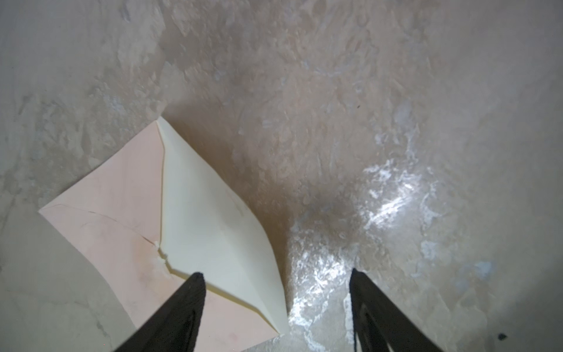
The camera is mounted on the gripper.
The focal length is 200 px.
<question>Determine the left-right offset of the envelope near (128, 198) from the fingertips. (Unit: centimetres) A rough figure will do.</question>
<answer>It's 11 cm left.</answer>
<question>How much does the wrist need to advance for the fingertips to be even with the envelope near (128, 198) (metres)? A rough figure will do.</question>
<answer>Looks like 0.06 m.</answer>
